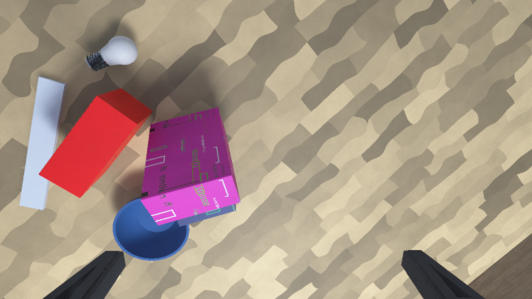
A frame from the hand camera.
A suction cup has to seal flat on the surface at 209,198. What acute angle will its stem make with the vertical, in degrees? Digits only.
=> 22
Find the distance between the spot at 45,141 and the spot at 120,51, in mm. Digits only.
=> 137
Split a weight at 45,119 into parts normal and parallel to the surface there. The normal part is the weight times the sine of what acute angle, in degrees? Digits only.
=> 90
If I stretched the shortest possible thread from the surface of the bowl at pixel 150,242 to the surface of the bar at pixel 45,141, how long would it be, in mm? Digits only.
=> 86
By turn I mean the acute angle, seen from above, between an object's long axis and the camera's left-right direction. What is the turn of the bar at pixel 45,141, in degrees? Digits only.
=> 70
